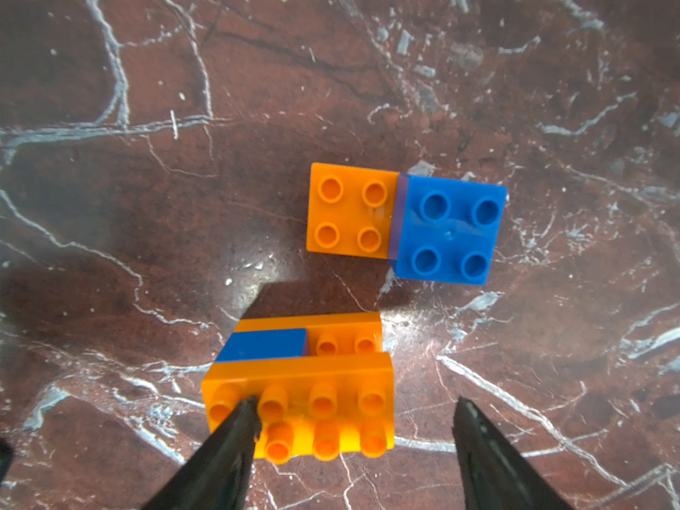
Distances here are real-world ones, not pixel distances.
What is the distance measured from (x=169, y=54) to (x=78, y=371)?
137mm

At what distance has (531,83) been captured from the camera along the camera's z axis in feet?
0.344

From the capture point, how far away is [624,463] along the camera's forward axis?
157 millimetres

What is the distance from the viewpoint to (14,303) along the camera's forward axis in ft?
0.432

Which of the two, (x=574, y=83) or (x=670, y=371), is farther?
(x=670, y=371)

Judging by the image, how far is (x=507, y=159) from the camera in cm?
11.3

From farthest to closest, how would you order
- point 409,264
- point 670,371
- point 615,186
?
point 670,371 > point 615,186 > point 409,264

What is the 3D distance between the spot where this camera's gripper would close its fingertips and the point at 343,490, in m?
0.099

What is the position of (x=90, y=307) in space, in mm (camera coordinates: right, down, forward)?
(-109, 21, 132)

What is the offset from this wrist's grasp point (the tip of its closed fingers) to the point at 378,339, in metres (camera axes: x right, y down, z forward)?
(0.011, -0.016, 0.026)

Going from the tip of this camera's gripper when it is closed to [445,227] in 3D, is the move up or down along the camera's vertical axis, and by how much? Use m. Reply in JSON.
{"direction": "up", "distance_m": 0.057}

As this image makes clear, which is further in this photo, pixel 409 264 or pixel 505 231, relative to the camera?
pixel 505 231

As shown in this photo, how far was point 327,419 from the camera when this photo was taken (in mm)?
97

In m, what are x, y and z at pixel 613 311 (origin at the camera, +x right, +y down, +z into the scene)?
(0.132, 0.025, 0.131)

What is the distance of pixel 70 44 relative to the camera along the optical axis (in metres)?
0.104

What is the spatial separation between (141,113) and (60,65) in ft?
0.096

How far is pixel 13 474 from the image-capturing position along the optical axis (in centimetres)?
15.8

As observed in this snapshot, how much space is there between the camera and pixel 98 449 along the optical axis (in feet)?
0.504

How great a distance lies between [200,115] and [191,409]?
12.7cm

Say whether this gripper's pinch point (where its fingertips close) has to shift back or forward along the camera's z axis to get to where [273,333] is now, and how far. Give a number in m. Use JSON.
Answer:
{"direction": "forward", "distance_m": 0.024}

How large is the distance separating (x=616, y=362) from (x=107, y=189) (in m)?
0.244

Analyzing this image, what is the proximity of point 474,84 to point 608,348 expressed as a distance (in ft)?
0.449

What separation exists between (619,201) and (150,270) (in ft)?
0.666

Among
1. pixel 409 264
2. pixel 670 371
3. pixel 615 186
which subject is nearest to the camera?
pixel 409 264

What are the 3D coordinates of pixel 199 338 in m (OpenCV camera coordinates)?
(-0.064, 0.036, 0.136)

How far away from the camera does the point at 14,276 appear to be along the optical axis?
12.8cm

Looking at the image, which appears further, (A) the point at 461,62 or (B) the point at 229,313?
(B) the point at 229,313
